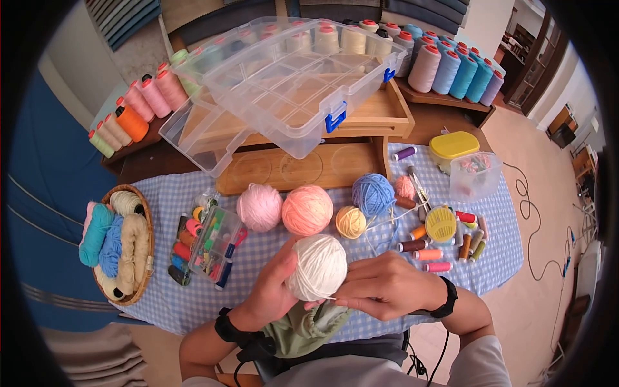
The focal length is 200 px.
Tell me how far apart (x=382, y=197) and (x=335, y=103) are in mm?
179

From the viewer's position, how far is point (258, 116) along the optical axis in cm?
23.7

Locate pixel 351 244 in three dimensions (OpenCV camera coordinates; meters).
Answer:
(0.071, 0.082, 0.327)

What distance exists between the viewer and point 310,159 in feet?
1.233

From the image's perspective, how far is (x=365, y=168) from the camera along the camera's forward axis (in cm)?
36.3

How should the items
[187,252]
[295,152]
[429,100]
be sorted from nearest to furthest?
1. [295,152]
2. [187,252]
3. [429,100]

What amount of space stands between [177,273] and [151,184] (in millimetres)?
262

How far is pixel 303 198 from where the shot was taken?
0.285 meters

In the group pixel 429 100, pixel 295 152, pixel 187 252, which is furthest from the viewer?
pixel 429 100

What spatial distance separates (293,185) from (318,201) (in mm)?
85

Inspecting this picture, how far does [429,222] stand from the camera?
0.304m

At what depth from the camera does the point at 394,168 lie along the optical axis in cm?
36.8

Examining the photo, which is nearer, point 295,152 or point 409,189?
point 295,152

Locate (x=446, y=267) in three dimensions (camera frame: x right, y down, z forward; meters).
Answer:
(0.248, 0.129, 0.278)

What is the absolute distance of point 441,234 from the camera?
0.290 metres

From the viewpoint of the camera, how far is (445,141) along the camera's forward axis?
13.62 inches

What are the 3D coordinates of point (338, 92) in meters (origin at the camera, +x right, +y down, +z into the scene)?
(0.025, -0.091, 0.157)

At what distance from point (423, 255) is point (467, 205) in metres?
0.171

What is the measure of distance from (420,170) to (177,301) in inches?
22.73

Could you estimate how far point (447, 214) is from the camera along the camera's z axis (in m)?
0.293

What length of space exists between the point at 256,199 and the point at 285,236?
0.087 m

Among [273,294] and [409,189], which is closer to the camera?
[273,294]

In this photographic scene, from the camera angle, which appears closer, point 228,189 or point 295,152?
point 295,152
